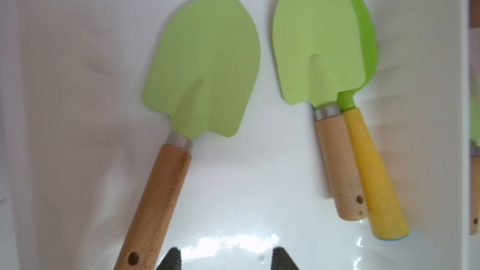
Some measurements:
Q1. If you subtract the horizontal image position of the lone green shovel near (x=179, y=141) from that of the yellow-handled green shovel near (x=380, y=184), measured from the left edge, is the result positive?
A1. Yes.

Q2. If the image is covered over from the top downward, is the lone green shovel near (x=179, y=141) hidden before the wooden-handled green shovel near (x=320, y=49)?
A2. No.

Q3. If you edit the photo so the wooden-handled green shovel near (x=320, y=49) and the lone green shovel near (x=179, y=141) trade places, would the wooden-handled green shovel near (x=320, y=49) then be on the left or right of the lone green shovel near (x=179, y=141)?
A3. Left.

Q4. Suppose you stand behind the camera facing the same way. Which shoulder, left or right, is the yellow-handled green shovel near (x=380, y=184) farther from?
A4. Left.

